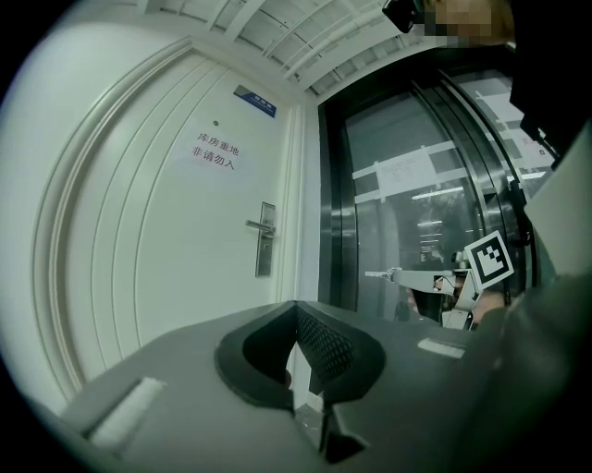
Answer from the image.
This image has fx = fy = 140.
[INFO] distance from camera to the surface at x=360, y=177 (centimeters): 84.6
[INFO] the surface at x=366, y=194 depth value (centimeters): 79.7
[INFO] the surface at x=375, y=219 camera depth (centimeters): 73.7
[INFO] less depth (the surface at x=389, y=301 vs the surface at x=286, y=310): surface at x=286, y=310
[INFO] depth difference (the surface at x=392, y=228 farther than the surface at x=236, y=152) (centimeters): 10.4
